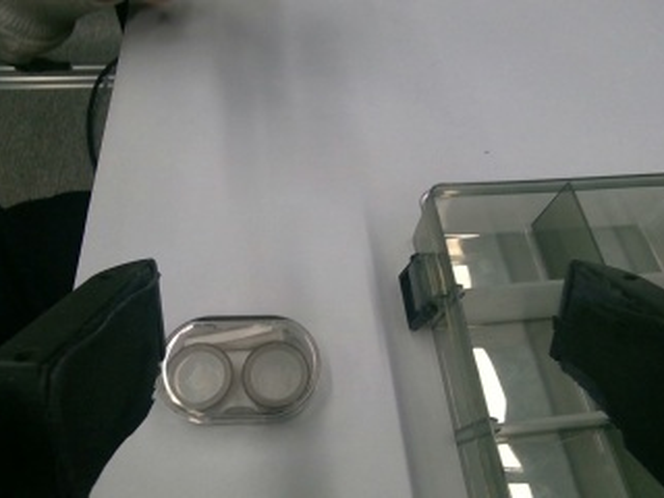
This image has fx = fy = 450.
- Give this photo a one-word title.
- Containers
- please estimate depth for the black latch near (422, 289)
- 18.5 cm.
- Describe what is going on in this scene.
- Two dark gripper fingers reach over a white tabletop, one on each side of the view. Between them lies a small clear oval case with two round parts inside, and to the right is a transparent box split into compartments. Part of a carpeted floor and a dark cable show at the upper left.
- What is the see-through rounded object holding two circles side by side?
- A contact lens case
